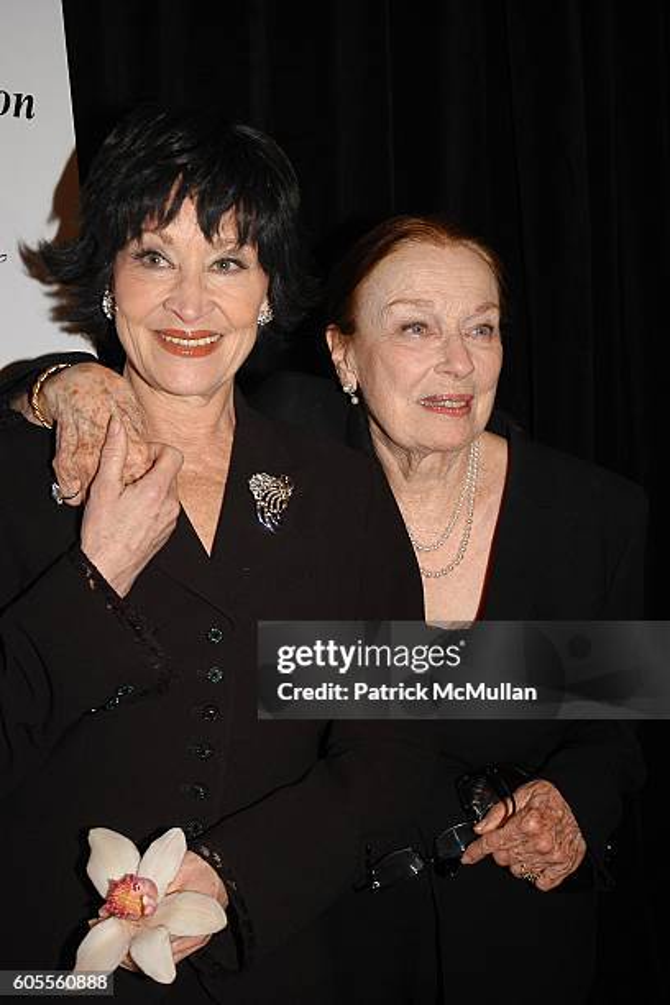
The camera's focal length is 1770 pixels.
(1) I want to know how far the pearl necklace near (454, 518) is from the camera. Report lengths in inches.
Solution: 72.7 inches.
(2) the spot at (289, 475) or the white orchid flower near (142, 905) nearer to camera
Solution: The white orchid flower near (142, 905).
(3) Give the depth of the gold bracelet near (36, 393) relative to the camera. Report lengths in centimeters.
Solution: 148.4 centimeters.
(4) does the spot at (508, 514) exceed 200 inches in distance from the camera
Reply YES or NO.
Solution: NO.
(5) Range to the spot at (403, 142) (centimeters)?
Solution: 226.4 centimeters.
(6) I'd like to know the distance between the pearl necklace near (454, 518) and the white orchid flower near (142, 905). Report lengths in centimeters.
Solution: 64.7 centimeters.
